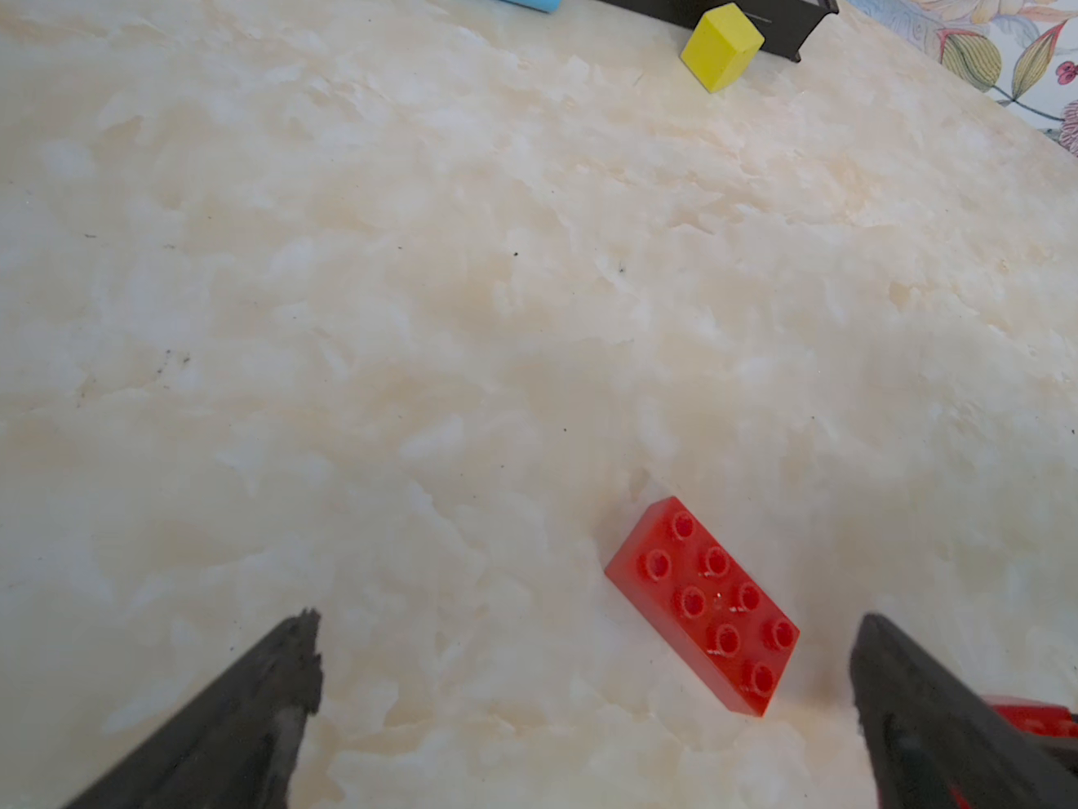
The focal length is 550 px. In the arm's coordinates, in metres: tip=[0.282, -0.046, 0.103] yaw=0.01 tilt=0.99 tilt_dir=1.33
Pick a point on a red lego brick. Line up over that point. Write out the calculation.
Red lego brick: at (701, 601)
Going straight down, the gripper lands at: (481, 645)
Offset right in the image: about 0.067 m
Offset up in the image: about 0.012 m
Image right, in the arm's axes = (cos(yaw), sin(yaw)) = (cos(0.01), sin(0.01)) = (1.000, 0.010)
Image up, in the arm's axes = (-sin(yaw), cos(yaw)) = (-0.010, 1.000)
Move = offset right * image right + offset up * image up = 0.067 * (1.000, 0.010) + 0.012 * (-0.010, 1.000) = (0.067, 0.013) m
Target = tip + move = (0.282, -0.046) + (0.067, 0.013) = (0.349, -0.033) m
Distance to move = sqrt(0.067^2 + 0.013^2) = 0.068 m
Lined up before the move (within 0.02 m)? 0.068 >= 0.02, so no
